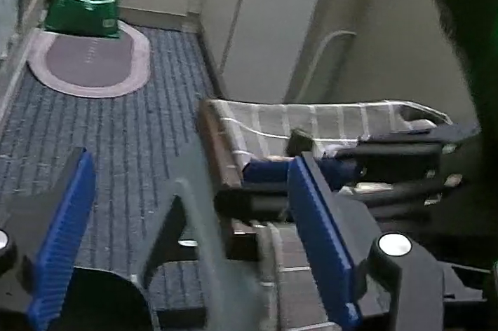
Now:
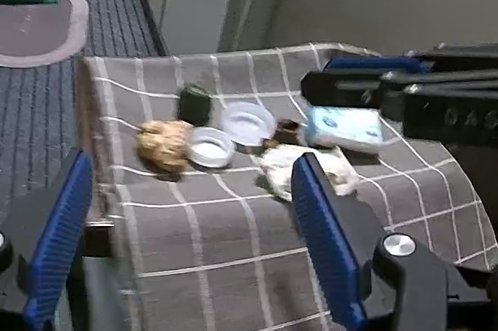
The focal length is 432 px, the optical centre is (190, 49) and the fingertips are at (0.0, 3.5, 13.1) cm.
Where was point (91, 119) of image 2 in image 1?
[223, 151]
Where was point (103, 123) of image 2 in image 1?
[236, 155]
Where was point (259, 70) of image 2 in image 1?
[346, 119]
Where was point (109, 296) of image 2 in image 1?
[241, 291]
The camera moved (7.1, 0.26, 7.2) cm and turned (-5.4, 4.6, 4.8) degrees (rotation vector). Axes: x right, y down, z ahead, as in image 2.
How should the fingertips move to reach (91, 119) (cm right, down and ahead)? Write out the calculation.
In image 1: (223, 151)
Lens distortion: small
With the camera's turn undone = (223, 151) rotated by (5.4, -4.6, -4.8) degrees = (195, 107)
Disparity in x = 195 − 91 = 104 px
Pixels from centre = 195 − 190 = 5 px
Depth = (focal length × move right − pixels from centre × move ahead) ÷ disparity = (432 × 7.1 − 5 × 7.2) ÷ 104 = (3067.2 − 36) ÷ 104 = 3031.2 ÷ 104 = 29.1 cm
Right of the camera ≈ -6.8 cm
Down from the camera ≈ 4.8 cm
Offset = (right, down, depth) − fingertips = (-6.8, 4.8, 29.1) − (0.0, 3.5, 13.1) = (-6.8, 1.3, 16.0) cm
Between the fingers? no
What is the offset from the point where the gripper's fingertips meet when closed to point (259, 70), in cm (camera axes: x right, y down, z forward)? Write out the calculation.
In image 1: (346, 119)
Lens distortion: too large to triangulate
Depth ≈ 36.8 cm
Right of the camera = (x − centre x) × depth ÷ focal length = (259 − 190) × 36.8 ÷ 432 = 5.9 cm
Down from the camera = (y − centre y) × depth ÷ focal length = (70 − 49) × 36.8 ÷ 432 = 1.8 cm
Offset = (right, down, depth) − fingertips = (5.9, 1.8, 36.8) − (0.0, 3.5, 13.1) = (5.9, -1.7, 23.7) cm
Between the fingers? no
